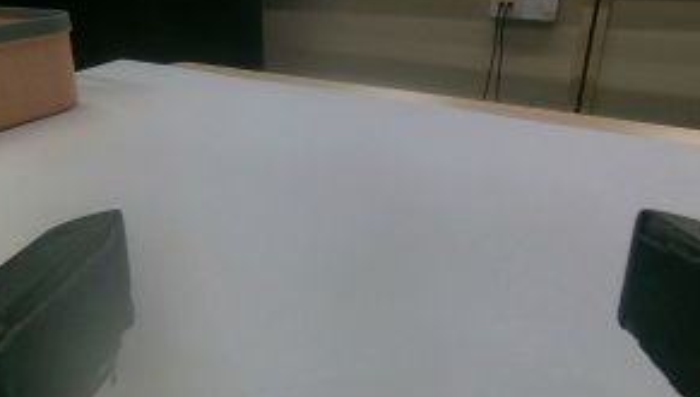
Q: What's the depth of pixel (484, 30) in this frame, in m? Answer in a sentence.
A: Pixel (484, 30) lies at roughly 1.48 m from the camera.
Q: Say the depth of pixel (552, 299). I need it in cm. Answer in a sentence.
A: The estimated depth of pixel (552, 299) from the camera is 23 cm.
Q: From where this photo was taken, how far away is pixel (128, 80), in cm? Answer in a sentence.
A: Pixel (128, 80) has a depth from the camera of 60 cm.
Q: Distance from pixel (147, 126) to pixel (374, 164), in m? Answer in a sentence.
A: The 3D distance between pixel (374, 164) and pixel (147, 126) comes to 0.22 m.
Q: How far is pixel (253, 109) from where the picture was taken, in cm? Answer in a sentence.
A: Relative to the camera, pixel (253, 109) sits at a depth of 49 cm.
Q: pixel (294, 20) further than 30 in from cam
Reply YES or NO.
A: YES
